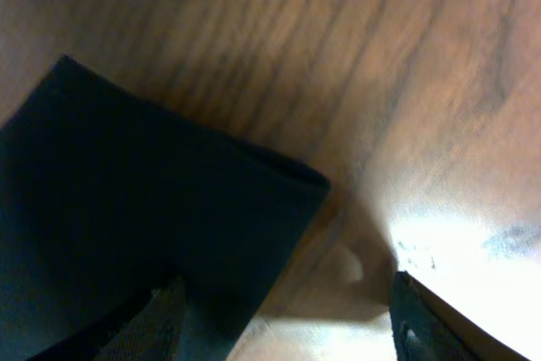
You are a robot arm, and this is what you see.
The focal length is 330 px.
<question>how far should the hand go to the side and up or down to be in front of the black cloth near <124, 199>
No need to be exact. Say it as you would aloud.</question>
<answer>five centimetres to the left, three centimetres up</answer>
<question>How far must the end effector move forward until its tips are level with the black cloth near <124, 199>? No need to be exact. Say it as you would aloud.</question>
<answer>one centimetre</answer>
